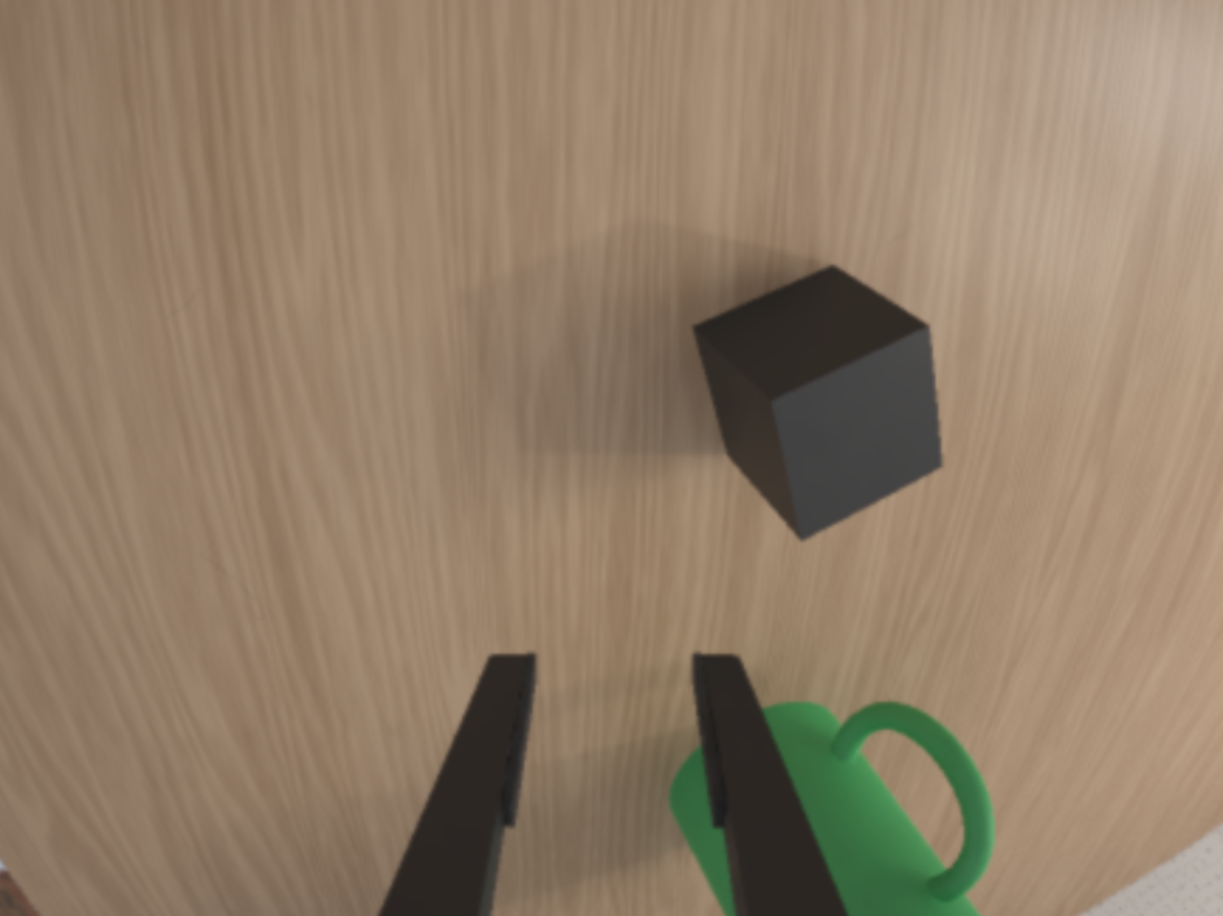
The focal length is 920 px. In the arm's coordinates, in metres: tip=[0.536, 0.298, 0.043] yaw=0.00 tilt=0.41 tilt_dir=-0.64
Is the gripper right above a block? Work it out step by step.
Block: pixel (824, 395)
Where the gripper would land: (484, 400)
Gap right in the image ~ 0.068 m
Gap up in the image ~ 0.010 m
Image right, in the arm's axes = (cos(yaw), sin(yaw)) = (cos(0.00), sin(0.00)) = (1.000, 0.000)
Image up, in the arm's axes = (-sin(yaw), cos(yaw)) = (0.000, 1.000)
Move = gap right * image right + gap up * image up = 0.068 * (1.000, 0.000) + 0.010 * (0.000, 1.000) = (0.068, 0.010) m
Goal = tip + move = (0.536, 0.298) + (0.068, 0.010) = (0.604, 0.308) m
Distance to move = sqrt(0.068**2 + 0.010**2) = 0.069 m
Lined up (within 0.02 m)? 0.069 >= 0.02, so no
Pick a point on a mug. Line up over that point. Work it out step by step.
Mug: pixel (874, 852)
Where the gripper would land: (484, 400)
Gap right in the image ~ 0.095 m
Gap up in the image ~ -0.140 m
Image right, in the arm's axes = (cos(yaw), sin(yaw)) = (cos(0.00), sin(0.00)) = (1.000, 0.000)
Image up, in the arm's axes = (-sin(yaw), cos(yaw)) = (0.000, 1.000)
Move = gap right * image right + gap up * image up = 0.095 * (1.000, 0.000) + (-0.140) * (0.000, 1.000) = (0.095, -0.140) m
Goal = tip + move = (0.536, 0.298) + (0.095, -0.140) = (0.631, 0.158) m
Distance to move = sqrt(0.095**2 + (-0.140)**2) = 0.169 m
Lined up already (within 0.02 m)? 0.169 >= 0.02, so no
